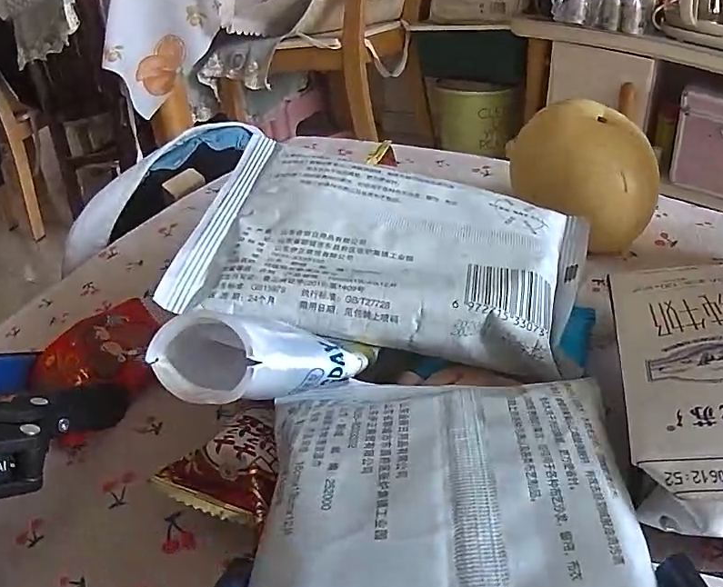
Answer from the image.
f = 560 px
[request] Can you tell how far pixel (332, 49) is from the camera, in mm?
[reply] 1243 mm or so.
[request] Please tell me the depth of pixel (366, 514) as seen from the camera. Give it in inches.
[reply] 4.1 in, roughly.
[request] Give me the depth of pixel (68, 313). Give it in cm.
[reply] Maybe 29.9 cm.
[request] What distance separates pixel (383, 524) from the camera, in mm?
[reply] Roughly 100 mm from the viewpoint.
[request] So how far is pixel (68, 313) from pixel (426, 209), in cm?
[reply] My estimate is 22.1 cm.
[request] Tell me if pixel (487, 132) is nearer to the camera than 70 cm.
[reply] nope
